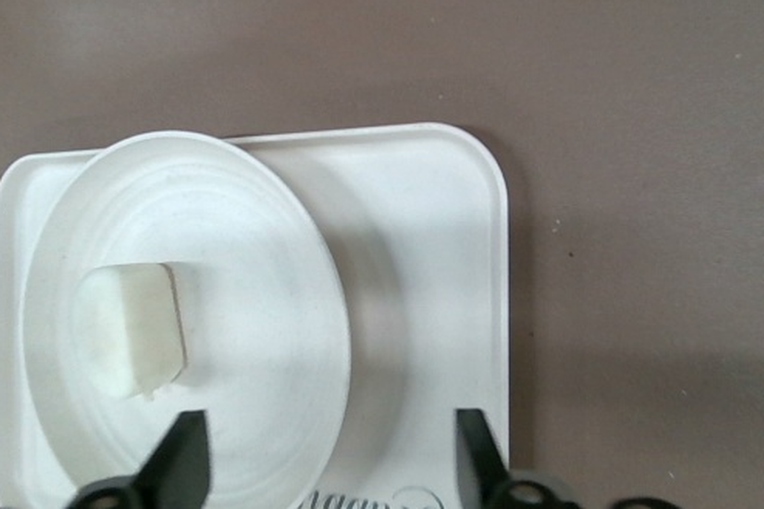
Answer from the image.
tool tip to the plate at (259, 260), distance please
0.138 meters

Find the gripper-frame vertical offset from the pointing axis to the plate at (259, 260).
0.023 meters up

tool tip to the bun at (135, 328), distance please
0.150 meters

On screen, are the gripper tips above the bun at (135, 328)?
no

